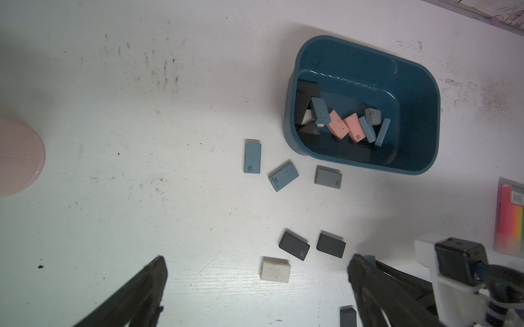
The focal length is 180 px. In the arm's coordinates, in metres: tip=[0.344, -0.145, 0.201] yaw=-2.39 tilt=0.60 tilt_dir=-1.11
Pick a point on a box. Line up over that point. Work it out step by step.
Box: pixel (414, 119)
Where the gripper would land: (235, 209)
Gap right in the picture: about 0.303 m
Gap up in the picture: about 0.140 m
Picture right, in the arm's axes = (cos(yaw), sin(yaw)) = (cos(-2.39), sin(-2.39)) = (-0.731, -0.683)
Picture up, in the arm's axes = (-sin(yaw), cos(yaw)) = (0.683, -0.731)
Move = gap right * picture right + gap up * picture up = 0.303 * (-0.731, -0.683) + 0.140 * (0.683, -0.731) = (-0.126, -0.309) m
Target = tip + move = (0.344, -0.145) + (-0.126, -0.309) = (0.218, -0.454) m
Distance to move = sqrt((-0.126)^2 + (-0.309)^2) = 0.334 m
Lined up already (within 0.02 m)? 0.334 >= 0.02, so no
